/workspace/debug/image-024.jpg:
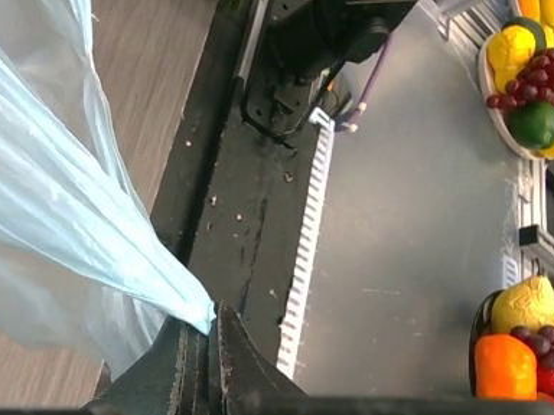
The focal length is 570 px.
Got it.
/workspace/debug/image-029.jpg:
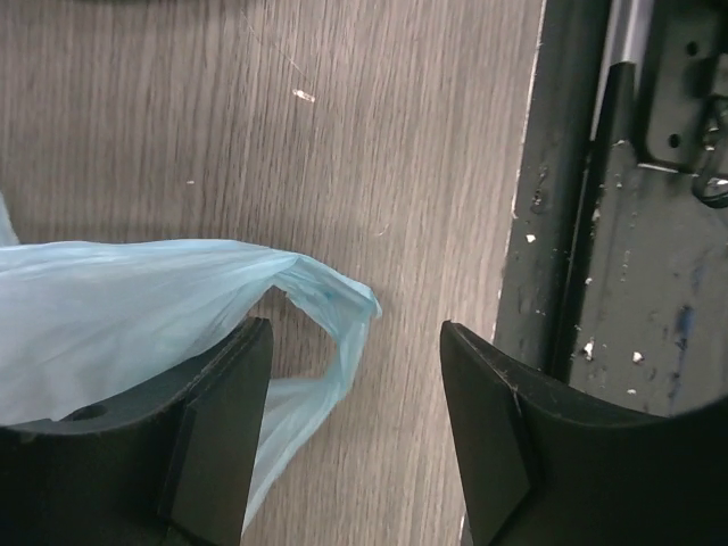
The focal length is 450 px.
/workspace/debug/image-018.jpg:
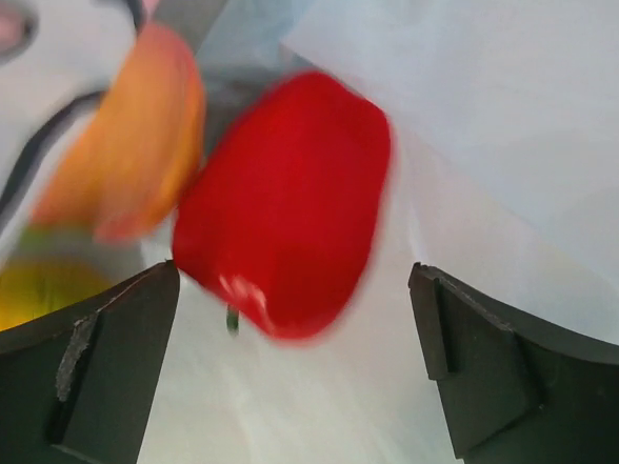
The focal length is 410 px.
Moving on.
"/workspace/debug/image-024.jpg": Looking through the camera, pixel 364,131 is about 64.8 centimeters away.
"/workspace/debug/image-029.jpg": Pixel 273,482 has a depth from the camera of 18.7 centimeters.
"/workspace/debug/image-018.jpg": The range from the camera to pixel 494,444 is 9.3 centimeters.
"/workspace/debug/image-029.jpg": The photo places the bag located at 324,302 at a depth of 17.4 centimeters.
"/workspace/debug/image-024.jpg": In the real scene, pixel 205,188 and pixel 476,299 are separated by 41.2 centimeters, point to point.
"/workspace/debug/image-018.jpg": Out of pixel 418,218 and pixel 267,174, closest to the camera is pixel 267,174.
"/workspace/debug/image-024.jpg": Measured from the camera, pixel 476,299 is 72.0 centimeters away.
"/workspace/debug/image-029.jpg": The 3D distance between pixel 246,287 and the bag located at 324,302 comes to 4.1 centimeters.
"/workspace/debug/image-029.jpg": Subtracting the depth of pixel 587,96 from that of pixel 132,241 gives -4.1 centimeters.
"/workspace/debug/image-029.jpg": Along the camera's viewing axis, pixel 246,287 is 14.1 centimeters out.
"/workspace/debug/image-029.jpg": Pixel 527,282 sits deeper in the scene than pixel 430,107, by 2.8 centimeters.
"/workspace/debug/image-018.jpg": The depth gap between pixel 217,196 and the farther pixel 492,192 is 6.2 centimeters.
